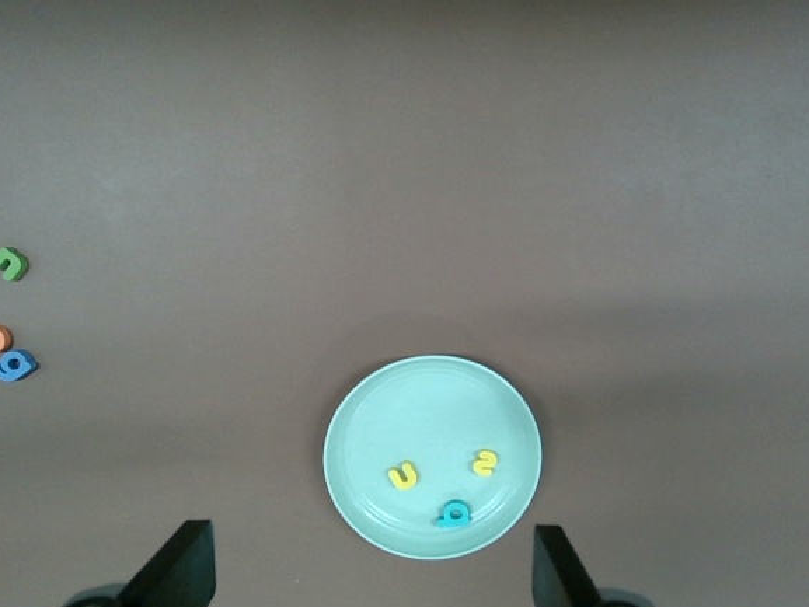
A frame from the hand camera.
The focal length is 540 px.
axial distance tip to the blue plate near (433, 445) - 33.8 cm
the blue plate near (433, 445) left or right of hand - right
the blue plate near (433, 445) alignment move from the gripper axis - right 3.2 cm; down 8.0 cm
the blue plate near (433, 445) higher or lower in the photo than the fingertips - higher
